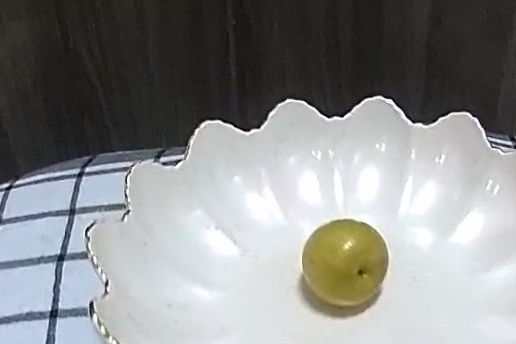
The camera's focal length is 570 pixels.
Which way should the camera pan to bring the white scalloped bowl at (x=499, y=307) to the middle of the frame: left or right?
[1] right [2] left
[1]
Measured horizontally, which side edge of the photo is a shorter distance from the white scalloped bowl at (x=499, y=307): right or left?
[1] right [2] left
[1]
